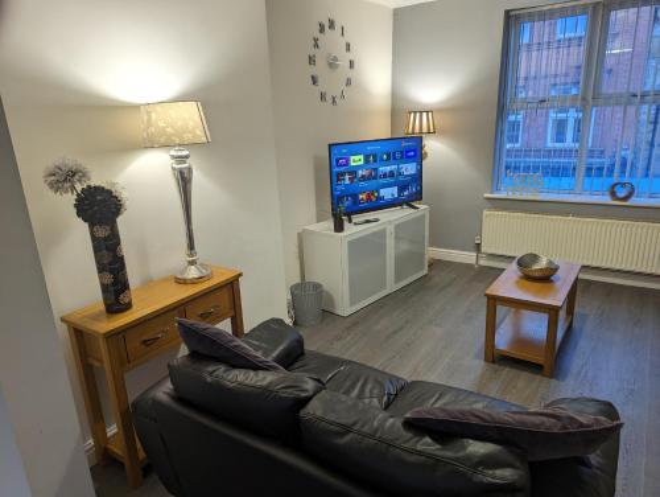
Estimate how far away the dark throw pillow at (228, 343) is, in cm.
157.6
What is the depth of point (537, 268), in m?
3.033
